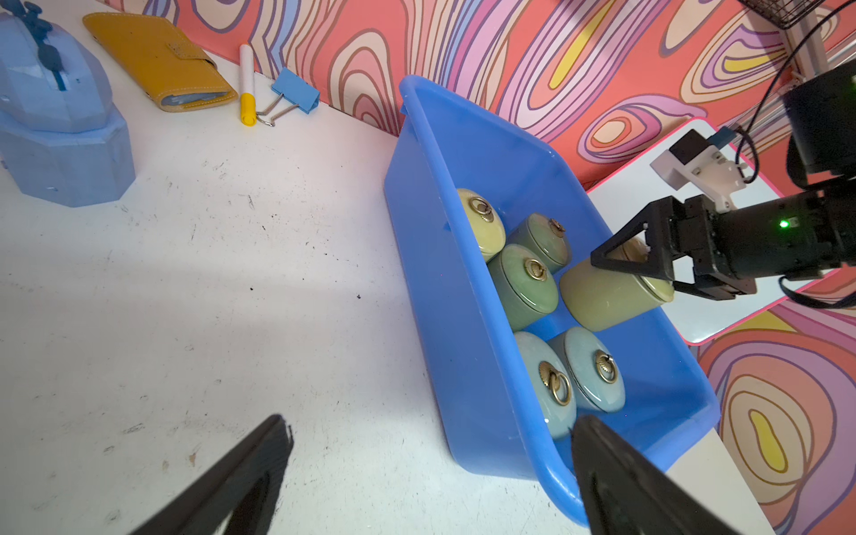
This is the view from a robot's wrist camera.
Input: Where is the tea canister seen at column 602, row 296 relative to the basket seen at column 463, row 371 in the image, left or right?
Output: right
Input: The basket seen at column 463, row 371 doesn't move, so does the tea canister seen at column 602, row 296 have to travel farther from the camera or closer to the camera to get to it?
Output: closer
